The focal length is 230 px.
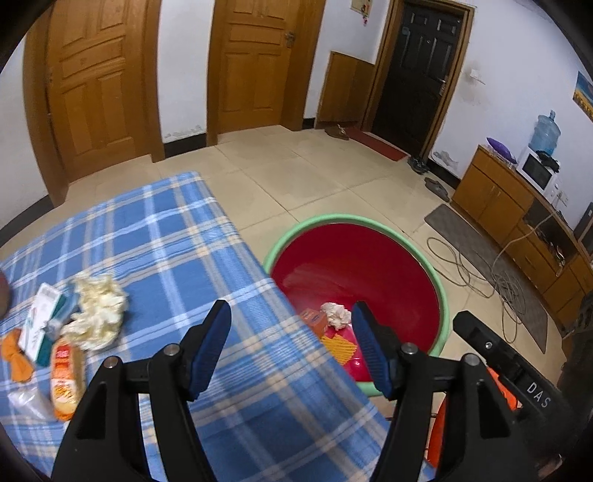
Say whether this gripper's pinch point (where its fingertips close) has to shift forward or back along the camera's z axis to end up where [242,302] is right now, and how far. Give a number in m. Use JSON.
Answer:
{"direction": "forward", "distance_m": 0.074}

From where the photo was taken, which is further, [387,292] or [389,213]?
[389,213]

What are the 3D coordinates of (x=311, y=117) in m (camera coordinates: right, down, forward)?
(0.179, -1.325, 2.087)

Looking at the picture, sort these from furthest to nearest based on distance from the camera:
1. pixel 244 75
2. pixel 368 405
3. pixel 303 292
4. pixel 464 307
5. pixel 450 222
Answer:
pixel 244 75
pixel 450 222
pixel 464 307
pixel 303 292
pixel 368 405

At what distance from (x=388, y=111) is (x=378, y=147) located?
2.022 ft

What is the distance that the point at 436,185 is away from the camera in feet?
5.622

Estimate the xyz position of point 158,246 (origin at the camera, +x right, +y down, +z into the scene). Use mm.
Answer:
(-157, 0, 232)

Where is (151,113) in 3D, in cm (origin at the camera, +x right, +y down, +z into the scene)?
(-96.6, -89.3, 112.5)

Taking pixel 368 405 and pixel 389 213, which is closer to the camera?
pixel 368 405

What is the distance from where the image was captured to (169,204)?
283mm

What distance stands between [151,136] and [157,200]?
144.2cm

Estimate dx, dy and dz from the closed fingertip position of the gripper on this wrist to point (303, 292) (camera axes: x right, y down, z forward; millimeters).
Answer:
(19, 57, 306)

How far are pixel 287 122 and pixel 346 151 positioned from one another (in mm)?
688

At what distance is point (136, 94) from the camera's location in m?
1.061

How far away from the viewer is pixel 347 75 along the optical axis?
1.847 meters

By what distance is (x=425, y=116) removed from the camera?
1885mm

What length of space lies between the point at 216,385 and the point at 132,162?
1876 mm

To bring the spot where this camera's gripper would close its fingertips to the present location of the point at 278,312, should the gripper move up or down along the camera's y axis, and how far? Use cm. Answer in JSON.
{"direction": "down", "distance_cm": 2.6}

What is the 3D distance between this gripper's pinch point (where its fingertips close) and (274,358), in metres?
0.074

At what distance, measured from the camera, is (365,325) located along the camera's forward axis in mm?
93

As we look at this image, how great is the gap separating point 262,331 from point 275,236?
87.3 cm

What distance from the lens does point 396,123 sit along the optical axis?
223.0 centimetres

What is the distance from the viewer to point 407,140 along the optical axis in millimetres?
2206

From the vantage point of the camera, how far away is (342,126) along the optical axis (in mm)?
2403

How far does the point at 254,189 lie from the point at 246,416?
125.1 cm

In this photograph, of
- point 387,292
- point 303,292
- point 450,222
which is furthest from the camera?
point 450,222
